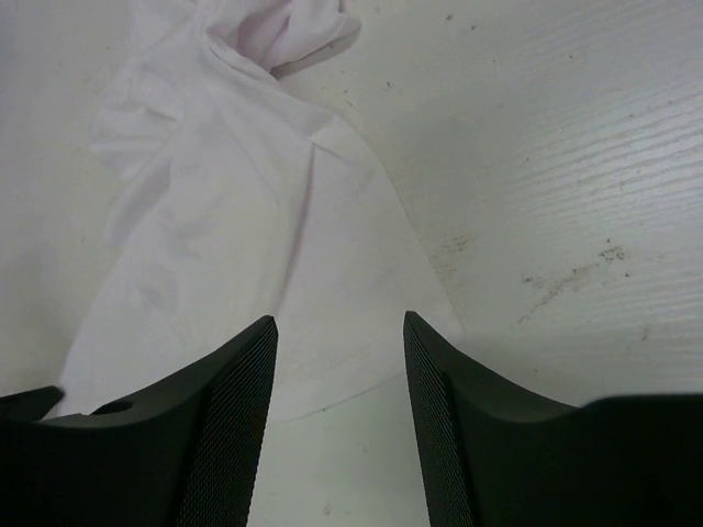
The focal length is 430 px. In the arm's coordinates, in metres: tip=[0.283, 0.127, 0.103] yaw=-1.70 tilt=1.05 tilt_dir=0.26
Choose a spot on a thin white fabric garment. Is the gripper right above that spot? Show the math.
Thin white fabric garment: pixel (257, 209)
Where the gripper would land: (437, 312)
Offset right in the image: about -0.122 m
Offset up in the image: about 0.068 m
Image right, in the arm's axes = (cos(yaw), sin(yaw)) = (cos(-1.70), sin(-1.70)) = (-0.129, -0.992)
Image up, in the arm's axes = (-sin(yaw), cos(yaw)) = (0.992, -0.129)
Move = offset right * image right + offset up * image up = -0.122 * (-0.129, -0.992) + 0.068 * (0.992, -0.129) = (0.083, 0.112) m
New position = tip + move = (0.283, 0.127) + (0.083, 0.112) = (0.366, 0.239) m
Length of the move = sqrt(0.083^2 + 0.112^2) = 0.139 m
Lined up (within 0.02 m)? 0.139 >= 0.02, so no
